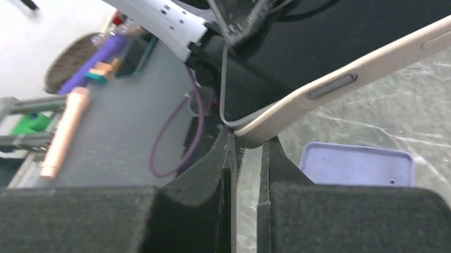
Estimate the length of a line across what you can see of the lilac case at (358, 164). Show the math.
Physical size ≈ 15.2 cm
Edges: (301, 162), (413, 166)
Size in pixels = √((413 − 301)² + (166 − 162)²) = 112 px
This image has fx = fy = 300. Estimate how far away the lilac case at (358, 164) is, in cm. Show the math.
Distance from the camera = focal length × physical size / size in pixels = 300 × 15.2 / 112 = 40.7 cm
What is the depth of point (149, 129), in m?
0.621
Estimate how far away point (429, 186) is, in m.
0.372
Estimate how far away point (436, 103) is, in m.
0.434
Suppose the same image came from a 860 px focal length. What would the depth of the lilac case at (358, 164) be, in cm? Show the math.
Distance from the camera = focal length × physical size / size in pixels = 860 × 15.2 / 112 = 116.7 cm
